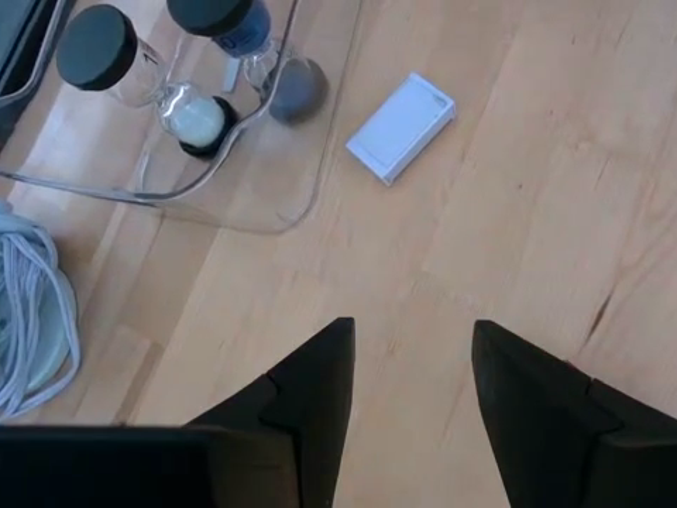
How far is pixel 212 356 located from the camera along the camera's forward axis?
0.984 ft

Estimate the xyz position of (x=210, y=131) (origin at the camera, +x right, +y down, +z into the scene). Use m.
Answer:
(-0.085, -0.082, 0.314)

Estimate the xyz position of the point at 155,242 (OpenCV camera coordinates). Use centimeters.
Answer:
(-13.0, -0.9, 33.5)

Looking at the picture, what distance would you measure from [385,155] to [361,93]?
59 mm

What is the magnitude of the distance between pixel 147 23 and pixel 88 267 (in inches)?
8.04

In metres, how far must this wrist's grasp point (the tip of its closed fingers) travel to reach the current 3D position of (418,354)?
0.154

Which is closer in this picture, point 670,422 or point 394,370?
point 670,422

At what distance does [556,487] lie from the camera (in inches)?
2.52

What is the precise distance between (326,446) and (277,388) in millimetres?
14

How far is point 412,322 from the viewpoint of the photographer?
260 millimetres

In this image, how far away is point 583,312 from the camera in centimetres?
23.0

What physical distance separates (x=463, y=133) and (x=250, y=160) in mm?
145

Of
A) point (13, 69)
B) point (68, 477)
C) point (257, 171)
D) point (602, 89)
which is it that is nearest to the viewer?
point (68, 477)

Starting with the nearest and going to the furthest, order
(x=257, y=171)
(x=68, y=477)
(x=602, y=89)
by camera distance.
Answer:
(x=68, y=477), (x=602, y=89), (x=257, y=171)

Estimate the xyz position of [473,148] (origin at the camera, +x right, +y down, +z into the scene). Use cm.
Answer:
(8.1, -6.3, 26.9)

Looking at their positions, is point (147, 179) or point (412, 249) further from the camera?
point (147, 179)

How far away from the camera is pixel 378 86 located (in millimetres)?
300

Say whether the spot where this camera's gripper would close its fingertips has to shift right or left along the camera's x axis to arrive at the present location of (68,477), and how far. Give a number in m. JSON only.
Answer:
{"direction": "left", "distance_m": 0.039}

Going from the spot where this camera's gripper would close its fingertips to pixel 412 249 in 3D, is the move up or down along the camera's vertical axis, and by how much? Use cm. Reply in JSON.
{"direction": "up", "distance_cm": 2.3}

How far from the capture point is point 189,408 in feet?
0.977

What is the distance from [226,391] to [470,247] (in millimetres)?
175

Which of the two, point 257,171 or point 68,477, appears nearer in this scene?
point 68,477

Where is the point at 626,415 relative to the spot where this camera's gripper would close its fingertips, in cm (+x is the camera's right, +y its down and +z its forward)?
(2.2, 0.2, -4.9)

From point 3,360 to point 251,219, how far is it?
20.1cm

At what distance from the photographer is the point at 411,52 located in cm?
29.7

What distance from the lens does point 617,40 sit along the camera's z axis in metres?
0.253

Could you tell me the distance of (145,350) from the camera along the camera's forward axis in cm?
31.9
